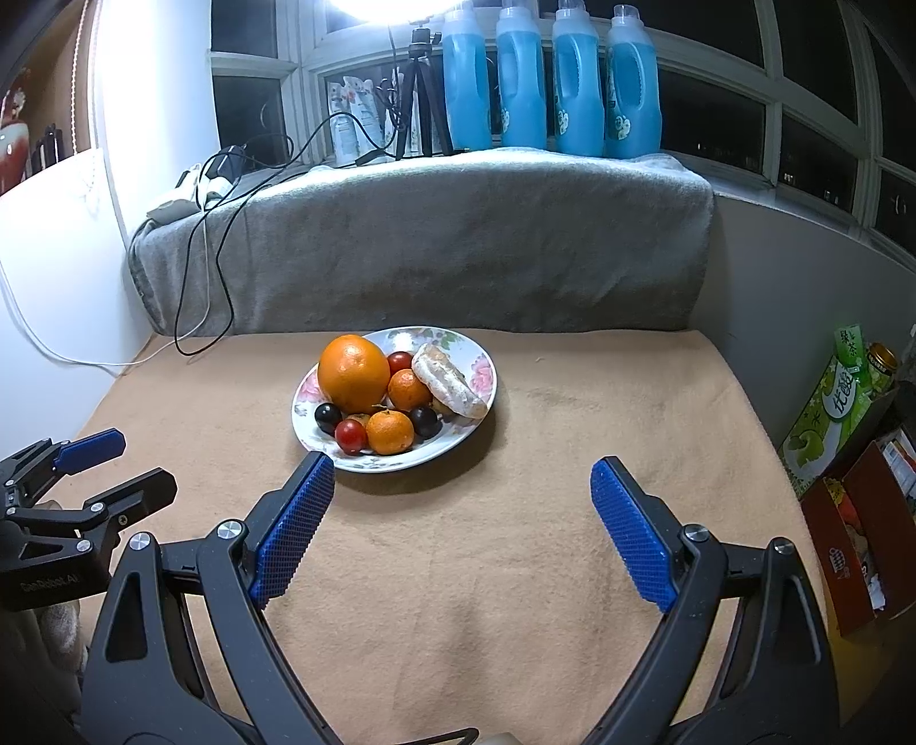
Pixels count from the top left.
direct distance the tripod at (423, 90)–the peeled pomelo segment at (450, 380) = 0.386 m
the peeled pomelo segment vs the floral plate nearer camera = the peeled pomelo segment
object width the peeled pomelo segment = 0.026 m
